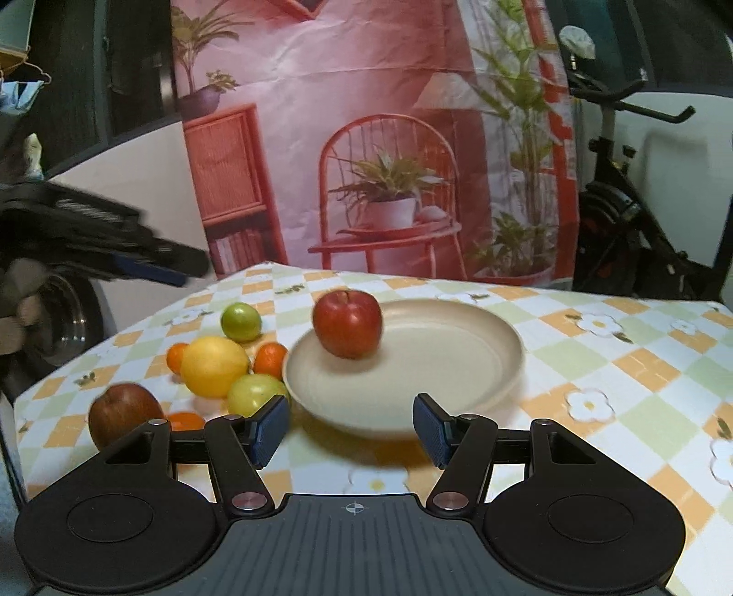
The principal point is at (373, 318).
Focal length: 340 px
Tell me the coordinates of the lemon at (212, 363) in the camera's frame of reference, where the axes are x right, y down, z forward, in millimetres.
(-115, 36, 267)
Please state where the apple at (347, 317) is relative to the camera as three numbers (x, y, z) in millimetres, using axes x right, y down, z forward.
(-3, -3, 284)
